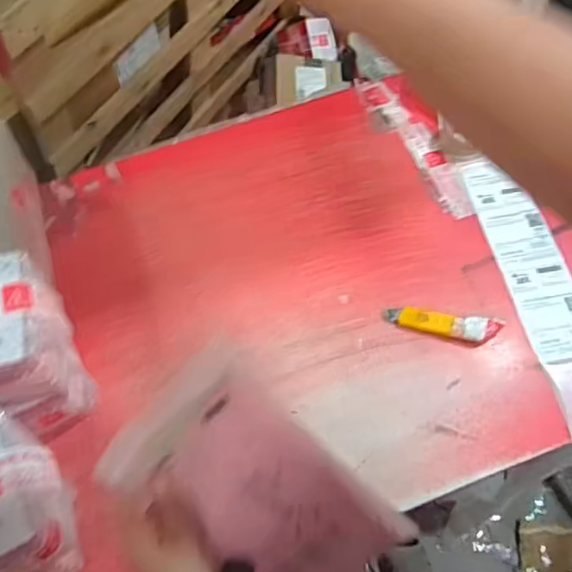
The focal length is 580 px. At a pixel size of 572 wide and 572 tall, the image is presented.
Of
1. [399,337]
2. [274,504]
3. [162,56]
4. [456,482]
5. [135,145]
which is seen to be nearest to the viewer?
[274,504]

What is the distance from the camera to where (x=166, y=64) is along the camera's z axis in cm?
160.8

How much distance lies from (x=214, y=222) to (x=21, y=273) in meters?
0.388

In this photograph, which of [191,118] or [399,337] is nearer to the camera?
[399,337]

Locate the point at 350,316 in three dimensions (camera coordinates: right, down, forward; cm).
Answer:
(9.9, 4.7, 90.7)

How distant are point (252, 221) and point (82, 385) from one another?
1.297 feet

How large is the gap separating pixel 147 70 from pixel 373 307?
1009 mm

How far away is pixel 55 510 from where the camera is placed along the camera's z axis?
0.587 metres

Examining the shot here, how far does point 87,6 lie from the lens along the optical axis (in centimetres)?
117.9

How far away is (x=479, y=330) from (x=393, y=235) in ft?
0.698

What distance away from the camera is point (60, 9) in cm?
110.7

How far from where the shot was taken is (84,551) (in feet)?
2.359

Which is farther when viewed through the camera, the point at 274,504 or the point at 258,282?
the point at 258,282

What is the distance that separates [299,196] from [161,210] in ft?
0.793

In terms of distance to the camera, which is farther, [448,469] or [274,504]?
[448,469]

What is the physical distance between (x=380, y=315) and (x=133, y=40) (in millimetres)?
951

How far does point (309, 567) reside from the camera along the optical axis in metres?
0.518

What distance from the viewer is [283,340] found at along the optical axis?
879 mm

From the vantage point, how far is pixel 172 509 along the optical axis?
0.519 meters

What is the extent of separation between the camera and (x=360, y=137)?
1050 mm

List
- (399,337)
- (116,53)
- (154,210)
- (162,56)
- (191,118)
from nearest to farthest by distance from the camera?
(399,337) < (154,210) < (116,53) < (162,56) < (191,118)

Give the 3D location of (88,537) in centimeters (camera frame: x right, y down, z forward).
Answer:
(-25.0, 31.7, 72.4)

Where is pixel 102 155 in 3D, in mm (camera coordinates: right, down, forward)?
(-528, -374, 1646)
